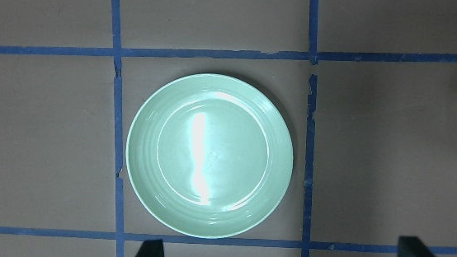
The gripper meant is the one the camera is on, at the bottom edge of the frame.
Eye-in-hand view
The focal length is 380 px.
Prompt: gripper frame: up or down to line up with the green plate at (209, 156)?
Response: down

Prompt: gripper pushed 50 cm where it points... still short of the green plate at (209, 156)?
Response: no

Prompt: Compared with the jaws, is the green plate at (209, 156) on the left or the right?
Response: left

